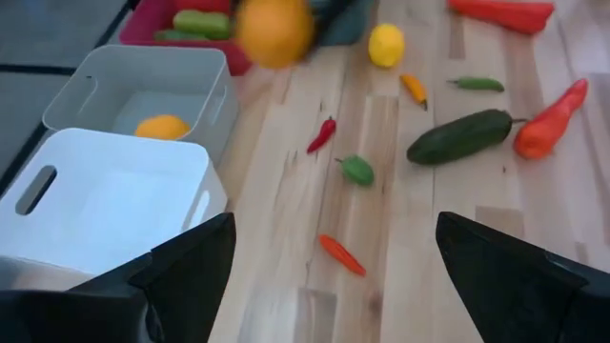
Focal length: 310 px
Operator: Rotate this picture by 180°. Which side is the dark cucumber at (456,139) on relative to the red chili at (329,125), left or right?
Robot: Left
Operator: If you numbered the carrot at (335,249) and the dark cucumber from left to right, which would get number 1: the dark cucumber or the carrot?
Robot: The carrot
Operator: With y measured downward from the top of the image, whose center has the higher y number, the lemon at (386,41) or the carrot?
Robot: The carrot
